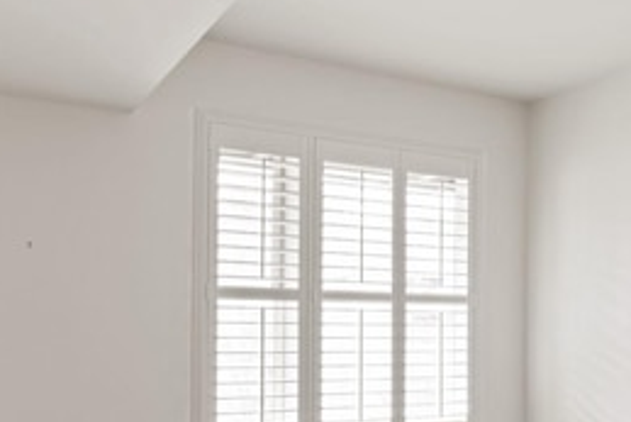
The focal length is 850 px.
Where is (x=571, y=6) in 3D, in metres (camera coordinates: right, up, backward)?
(1.09, 0.87, -3.60)

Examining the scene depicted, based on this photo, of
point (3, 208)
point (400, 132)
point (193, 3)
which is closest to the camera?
point (193, 3)

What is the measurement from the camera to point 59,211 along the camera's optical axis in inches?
160

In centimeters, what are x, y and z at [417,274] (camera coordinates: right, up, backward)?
(57, -35, -466)

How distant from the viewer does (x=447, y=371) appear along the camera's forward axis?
4.68 metres

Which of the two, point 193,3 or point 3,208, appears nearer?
point 193,3

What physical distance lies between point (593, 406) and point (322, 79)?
7.35 feet

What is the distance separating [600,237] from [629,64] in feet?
2.95

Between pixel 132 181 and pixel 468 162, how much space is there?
6.01ft

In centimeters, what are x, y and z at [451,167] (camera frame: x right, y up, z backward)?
(78, 25, -481)

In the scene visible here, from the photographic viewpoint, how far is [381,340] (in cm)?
454

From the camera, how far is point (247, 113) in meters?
4.41

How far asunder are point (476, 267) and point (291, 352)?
121 centimetres

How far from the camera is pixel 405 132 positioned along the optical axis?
4727 millimetres

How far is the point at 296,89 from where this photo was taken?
4.53 m

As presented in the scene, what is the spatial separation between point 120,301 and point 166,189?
57cm

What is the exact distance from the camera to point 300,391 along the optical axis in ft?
14.2

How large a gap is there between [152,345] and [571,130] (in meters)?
2.50

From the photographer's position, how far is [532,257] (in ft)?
16.1

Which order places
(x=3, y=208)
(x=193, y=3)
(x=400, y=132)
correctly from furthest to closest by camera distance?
(x=400, y=132)
(x=3, y=208)
(x=193, y=3)

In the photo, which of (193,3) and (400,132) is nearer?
(193,3)

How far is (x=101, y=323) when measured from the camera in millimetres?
4055

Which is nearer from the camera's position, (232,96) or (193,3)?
(193,3)
